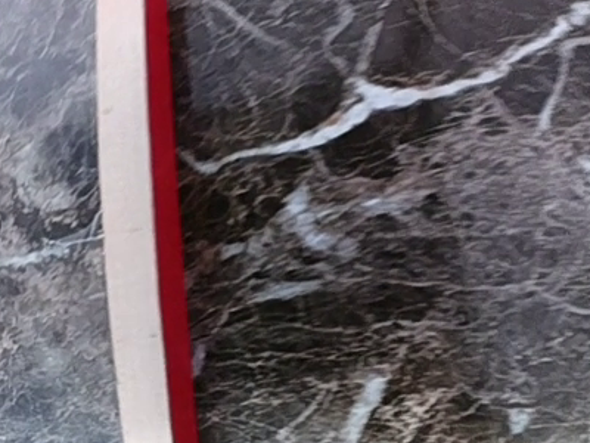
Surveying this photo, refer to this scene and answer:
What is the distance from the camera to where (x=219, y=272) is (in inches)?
5.80

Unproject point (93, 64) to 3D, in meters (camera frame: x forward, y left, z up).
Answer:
(0.158, 0.068, 0.055)

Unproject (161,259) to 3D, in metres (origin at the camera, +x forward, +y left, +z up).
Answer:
(0.138, 0.037, -0.011)

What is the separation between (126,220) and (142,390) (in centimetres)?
4.9

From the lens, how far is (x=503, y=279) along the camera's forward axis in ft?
0.448

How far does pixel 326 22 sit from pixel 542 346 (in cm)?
11.5

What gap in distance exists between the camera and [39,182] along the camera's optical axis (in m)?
0.157

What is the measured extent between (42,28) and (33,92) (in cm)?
2.6

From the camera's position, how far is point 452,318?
13.8cm

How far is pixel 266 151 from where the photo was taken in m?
0.148

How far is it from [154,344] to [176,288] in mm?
18

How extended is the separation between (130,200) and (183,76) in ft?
0.146

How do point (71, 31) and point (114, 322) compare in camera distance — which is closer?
point (114, 322)

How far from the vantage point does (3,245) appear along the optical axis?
6.22 inches

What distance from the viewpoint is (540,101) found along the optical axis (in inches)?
5.43

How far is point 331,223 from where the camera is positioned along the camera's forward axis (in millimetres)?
144

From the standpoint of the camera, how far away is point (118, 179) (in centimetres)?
13.8

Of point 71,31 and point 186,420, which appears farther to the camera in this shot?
point 71,31

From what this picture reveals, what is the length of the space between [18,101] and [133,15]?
58 millimetres

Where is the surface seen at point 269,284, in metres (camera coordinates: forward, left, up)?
(0.145, 0.007, -0.018)

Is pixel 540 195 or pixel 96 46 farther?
pixel 96 46
